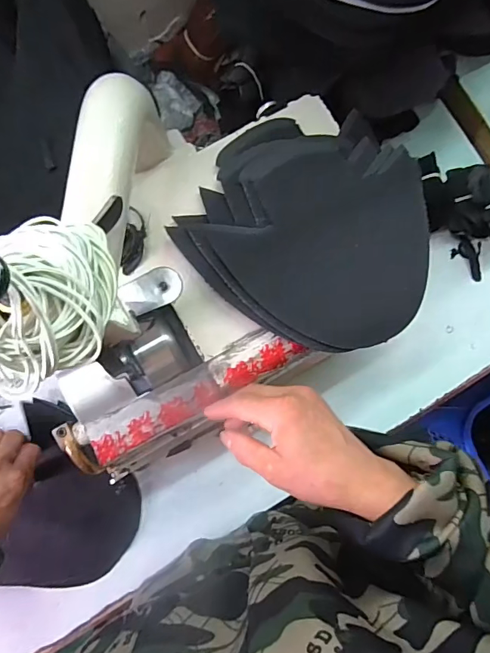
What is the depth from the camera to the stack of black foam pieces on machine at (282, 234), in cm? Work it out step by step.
Edge pixels: (166, 231), (430, 231)
Physical size across the view ≈ 24.0 cm
Apparent size = 430 - 166 = 264 px
Focal length ≈ 430 px
Distance = focal length × physical size / apparent size = 430 × 24.0 / 264 = 39.1 cm
